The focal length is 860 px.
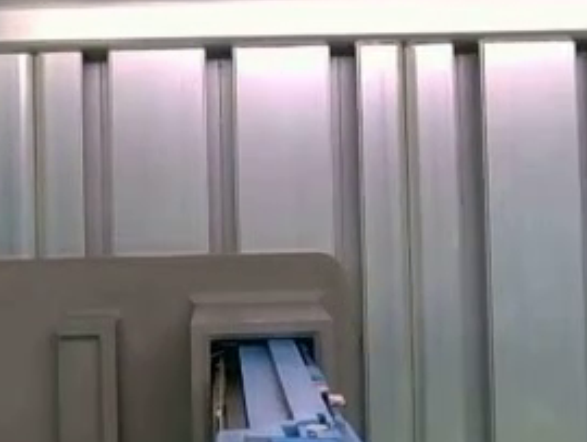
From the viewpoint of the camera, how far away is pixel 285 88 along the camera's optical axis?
27.4 cm

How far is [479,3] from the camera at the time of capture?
0.28m

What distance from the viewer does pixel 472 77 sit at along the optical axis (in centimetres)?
28.0

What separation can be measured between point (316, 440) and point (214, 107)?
15.6 centimetres

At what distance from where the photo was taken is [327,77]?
27.5 cm

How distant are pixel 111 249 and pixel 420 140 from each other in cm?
10.4

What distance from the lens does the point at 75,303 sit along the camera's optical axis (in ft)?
0.87

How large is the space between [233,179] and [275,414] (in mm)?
118

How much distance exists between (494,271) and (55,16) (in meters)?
0.16

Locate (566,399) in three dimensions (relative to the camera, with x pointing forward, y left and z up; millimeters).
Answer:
(286, -87, -57)

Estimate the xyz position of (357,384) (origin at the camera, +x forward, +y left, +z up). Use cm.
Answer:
(28.1, -2.0, -5.2)

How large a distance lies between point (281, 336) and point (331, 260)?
0.04 metres

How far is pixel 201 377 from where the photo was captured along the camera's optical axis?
0.23 metres

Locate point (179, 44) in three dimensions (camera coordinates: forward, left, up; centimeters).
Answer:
(27.1, 3.7, 5.6)

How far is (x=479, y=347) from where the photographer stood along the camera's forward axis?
0.929 feet

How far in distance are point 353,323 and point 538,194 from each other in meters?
0.07

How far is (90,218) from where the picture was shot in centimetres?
27.1

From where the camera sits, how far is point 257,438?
139mm
